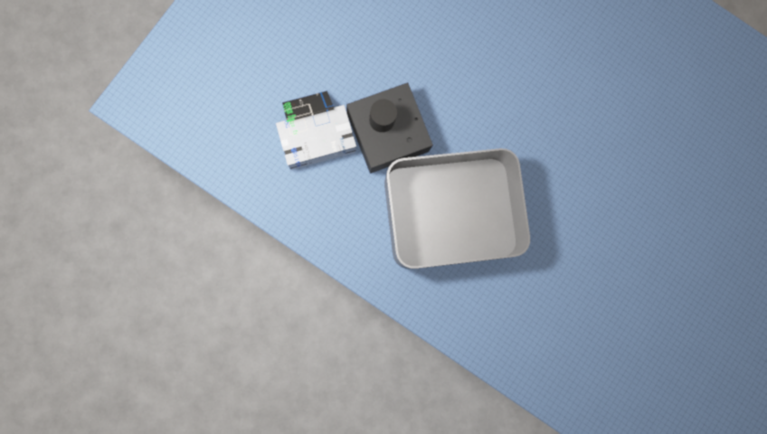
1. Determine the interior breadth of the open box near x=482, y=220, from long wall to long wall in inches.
7.6
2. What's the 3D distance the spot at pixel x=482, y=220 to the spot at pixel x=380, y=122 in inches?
11.1
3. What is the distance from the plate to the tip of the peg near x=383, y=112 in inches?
2.1
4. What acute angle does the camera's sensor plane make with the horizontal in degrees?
7
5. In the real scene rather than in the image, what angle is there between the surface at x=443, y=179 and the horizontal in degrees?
0
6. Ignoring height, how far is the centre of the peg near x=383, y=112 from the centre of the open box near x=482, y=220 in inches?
8.4
